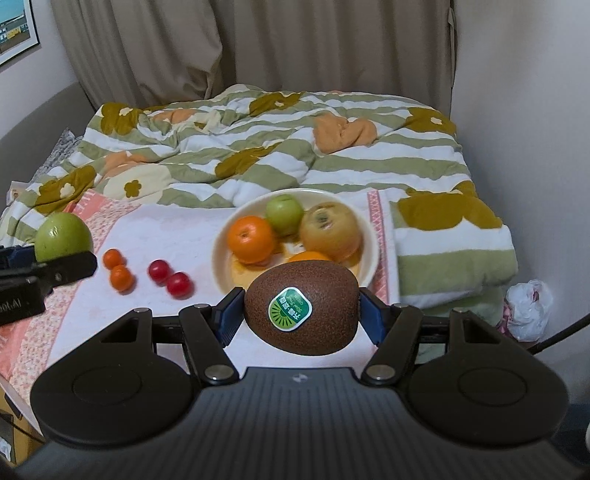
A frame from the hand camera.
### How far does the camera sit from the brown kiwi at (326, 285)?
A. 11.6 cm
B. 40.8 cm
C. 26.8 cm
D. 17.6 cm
A.

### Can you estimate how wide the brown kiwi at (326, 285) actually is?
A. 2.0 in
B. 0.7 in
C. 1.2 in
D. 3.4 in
A.

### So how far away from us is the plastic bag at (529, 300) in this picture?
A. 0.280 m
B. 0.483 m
B.

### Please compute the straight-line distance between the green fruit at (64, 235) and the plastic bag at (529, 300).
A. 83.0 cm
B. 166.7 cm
A.

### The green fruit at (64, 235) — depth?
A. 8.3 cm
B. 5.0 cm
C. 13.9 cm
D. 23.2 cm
C.

